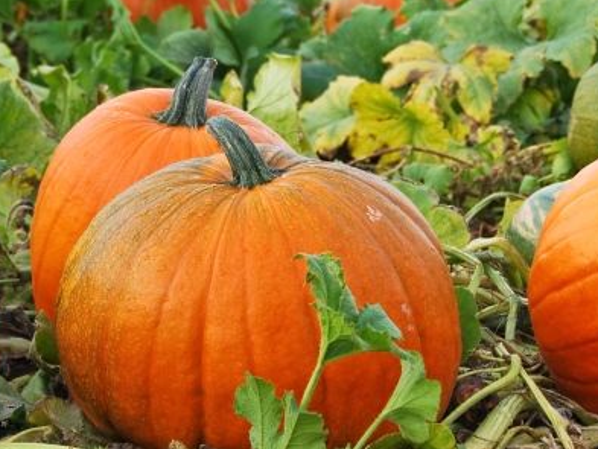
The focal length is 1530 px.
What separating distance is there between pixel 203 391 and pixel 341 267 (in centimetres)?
40

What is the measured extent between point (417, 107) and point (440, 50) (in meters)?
0.35

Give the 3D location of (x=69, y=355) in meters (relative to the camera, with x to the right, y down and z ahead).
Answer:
(-0.40, 0.23, 2.69)

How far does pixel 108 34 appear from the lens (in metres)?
5.78

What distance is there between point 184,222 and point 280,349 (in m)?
0.27

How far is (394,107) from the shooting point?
442 centimetres

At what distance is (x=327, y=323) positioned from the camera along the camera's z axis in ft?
7.03

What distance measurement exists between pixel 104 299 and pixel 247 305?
10.4 inches

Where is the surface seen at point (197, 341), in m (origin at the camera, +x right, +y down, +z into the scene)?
(-0.17, 0.19, 2.53)

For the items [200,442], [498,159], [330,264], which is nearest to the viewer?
[330,264]

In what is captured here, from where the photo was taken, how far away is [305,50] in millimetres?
4912

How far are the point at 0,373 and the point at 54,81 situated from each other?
1.36m

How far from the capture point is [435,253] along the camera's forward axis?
8.88 ft

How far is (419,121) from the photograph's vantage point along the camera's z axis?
4.40 meters

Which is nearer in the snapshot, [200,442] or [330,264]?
[330,264]

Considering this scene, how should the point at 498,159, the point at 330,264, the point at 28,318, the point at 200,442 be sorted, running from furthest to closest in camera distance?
the point at 498,159, the point at 28,318, the point at 200,442, the point at 330,264

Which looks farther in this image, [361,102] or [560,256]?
[361,102]

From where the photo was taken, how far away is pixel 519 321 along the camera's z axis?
131 inches

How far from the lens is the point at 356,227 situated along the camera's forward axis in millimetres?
2576

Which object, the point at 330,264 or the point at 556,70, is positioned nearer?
the point at 330,264

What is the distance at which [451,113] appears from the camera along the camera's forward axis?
14.8ft

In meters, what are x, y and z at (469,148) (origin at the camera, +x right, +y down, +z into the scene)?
(0.49, -0.22, 4.40)

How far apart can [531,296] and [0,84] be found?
1.63 m
